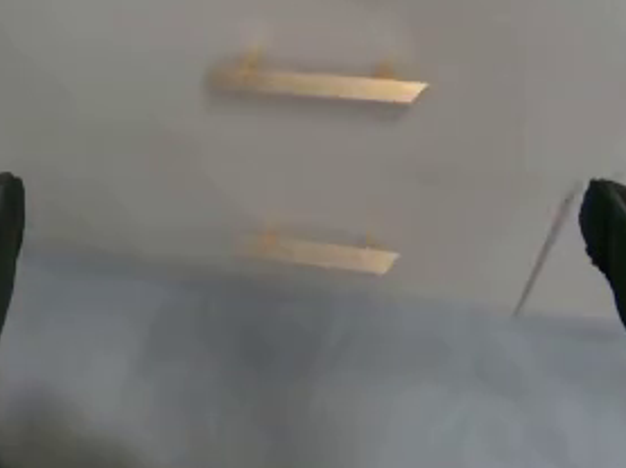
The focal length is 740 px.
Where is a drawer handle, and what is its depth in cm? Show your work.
Pixel: (340, 254)
Edges: (242, 243), (395, 262)
Span in the image = √((395 − 242)² + (262 − 243)²) = 154 px
Real span ≈ 15.6 cm
Depth = focal length × real span ÷ span in the image = 740 × 15.6 ÷ 154 = 75.0 cm
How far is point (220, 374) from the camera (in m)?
0.78
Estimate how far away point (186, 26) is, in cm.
51.2
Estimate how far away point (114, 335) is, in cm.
82.1
